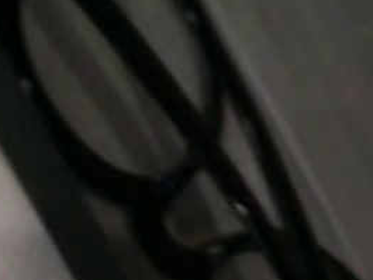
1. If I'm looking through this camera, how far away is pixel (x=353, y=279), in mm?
About 194 millimetres
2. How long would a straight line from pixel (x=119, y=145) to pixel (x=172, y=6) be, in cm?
About 3.7 centimetres
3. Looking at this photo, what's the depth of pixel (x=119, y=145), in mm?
About 180 millimetres
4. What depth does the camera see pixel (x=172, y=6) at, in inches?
About 7.7 inches
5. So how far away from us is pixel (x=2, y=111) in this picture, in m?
About 0.166 metres
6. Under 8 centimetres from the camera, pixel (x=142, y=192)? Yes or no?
No
